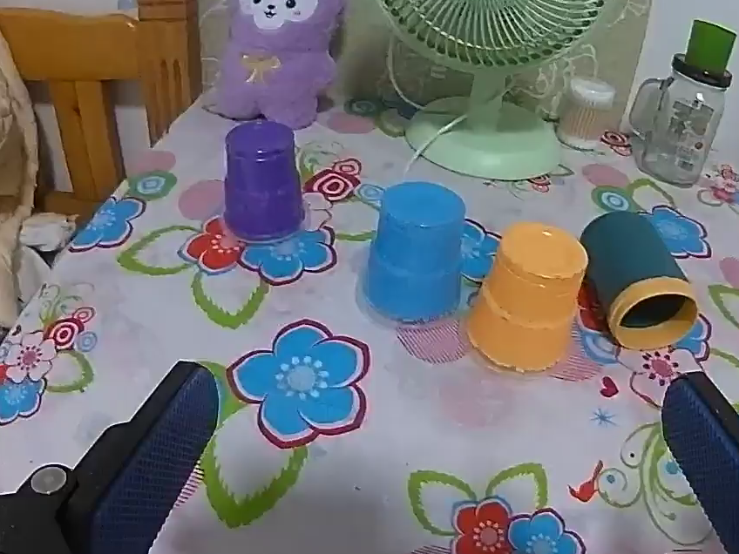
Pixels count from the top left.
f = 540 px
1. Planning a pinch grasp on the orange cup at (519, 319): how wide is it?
5.7 centimeters
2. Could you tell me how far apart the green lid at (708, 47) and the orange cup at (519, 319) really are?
39.9 centimeters
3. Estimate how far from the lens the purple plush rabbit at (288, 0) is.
52.5 centimeters
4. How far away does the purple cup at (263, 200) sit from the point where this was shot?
38.7 centimeters
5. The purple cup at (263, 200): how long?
9.3 centimeters
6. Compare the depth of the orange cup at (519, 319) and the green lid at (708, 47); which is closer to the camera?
the orange cup
